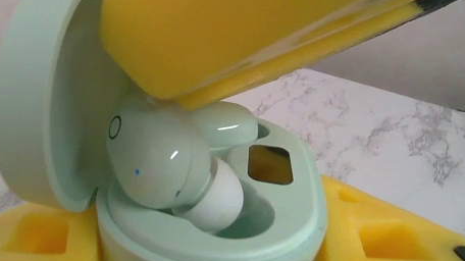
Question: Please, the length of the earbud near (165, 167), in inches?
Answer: Approximately 1.0 inches.

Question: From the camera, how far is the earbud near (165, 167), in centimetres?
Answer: Roughly 6.2 centimetres from the viewpoint.

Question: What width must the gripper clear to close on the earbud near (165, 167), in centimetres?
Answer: The earbud near (165, 167): about 1.5 centimetres.

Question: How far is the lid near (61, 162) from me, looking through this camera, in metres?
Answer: It's about 0.065 metres away.

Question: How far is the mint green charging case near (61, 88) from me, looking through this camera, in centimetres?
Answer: Somewhere near 6.4 centimetres.

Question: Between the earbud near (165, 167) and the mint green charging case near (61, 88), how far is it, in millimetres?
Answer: Looks like 21 millimetres.

